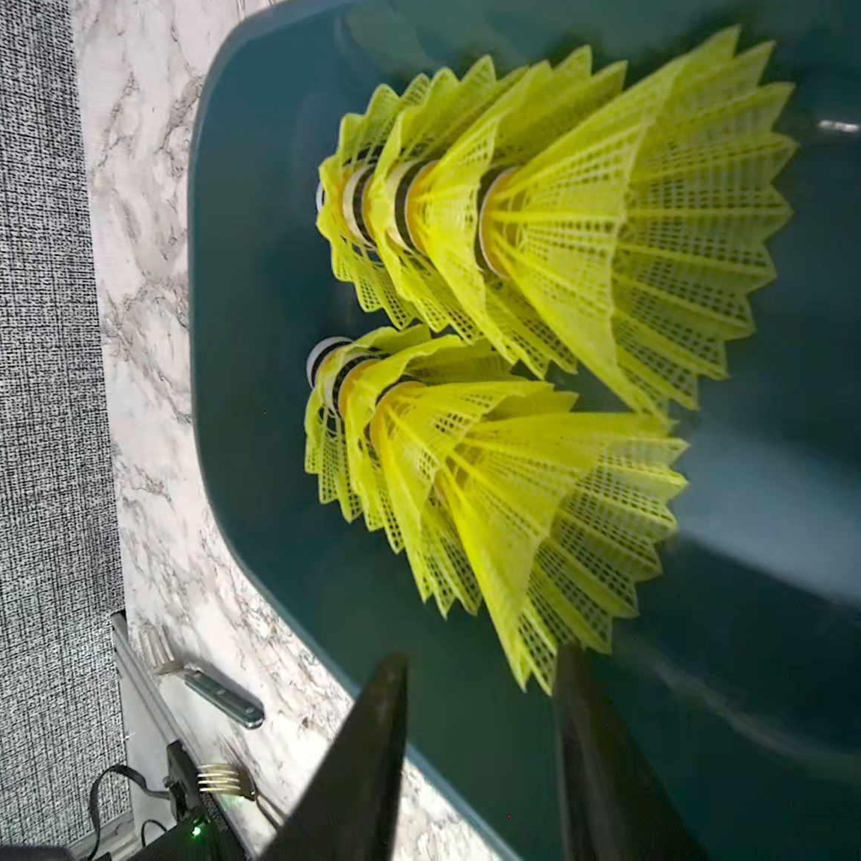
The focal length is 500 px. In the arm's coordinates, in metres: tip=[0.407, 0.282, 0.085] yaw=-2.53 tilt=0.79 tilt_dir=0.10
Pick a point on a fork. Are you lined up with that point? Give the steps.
Fork: pixel (222, 694)
Spot straight below the gripper: (516, 656)
Error right in the image: about -0.325 m
Error up in the image: about -0.193 m
Image right, in the arm's axes = (cos(yaw), sin(yaw)) = (cos(-2.53), sin(-2.53)) = (-0.819, -0.574)
Image up, in the arm's axes = (-sin(yaw), cos(yaw)) = (0.574, -0.819)
Move = error right * image right + error up * image up = -0.325 * (-0.819, -0.574) + (-0.193) * (0.574, -0.819) = (0.155, 0.345) m
Goal = tip + move = (0.407, 0.282) + (0.155, 0.345) = (0.562, 0.627) m
Length of the move = sqrt(0.155^2 + 0.345^2) = 0.378 m
Lined up (within 0.02 m)? 0.378 >= 0.02, so no
